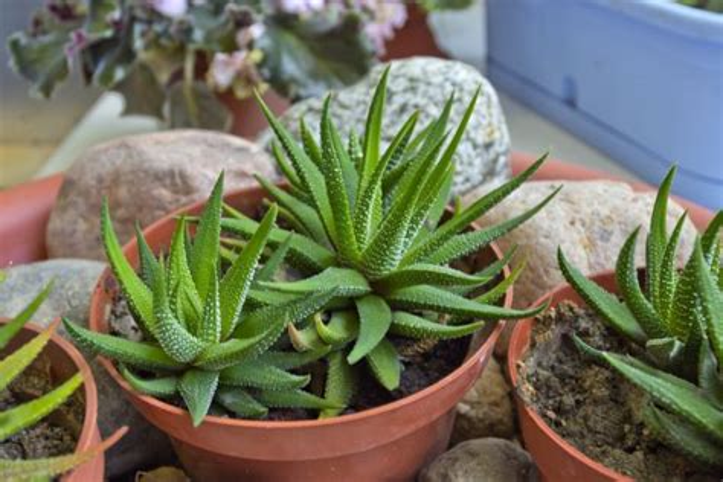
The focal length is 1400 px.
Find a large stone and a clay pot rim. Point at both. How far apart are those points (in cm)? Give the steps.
Large stone: pixel (424, 99), depth: about 52.3 cm
Clay pot rim: pixel (284, 424), depth: about 37.5 cm
Offset across the image: about 11.1 cm
Depth offset = 52.3 - 37.5 = 14.8 cm
Straight-line distance = sqrt(offset across the image^2 + depth offset^2) = sqrt(11.1^2 + 14.8^2) = 18.5 cm
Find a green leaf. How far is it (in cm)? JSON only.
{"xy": [453, 304], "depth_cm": 39.1}
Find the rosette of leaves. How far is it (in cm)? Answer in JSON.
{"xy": [380, 241], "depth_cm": 38.6}
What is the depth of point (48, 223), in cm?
51.1
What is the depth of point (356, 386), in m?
0.400
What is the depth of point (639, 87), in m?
0.575
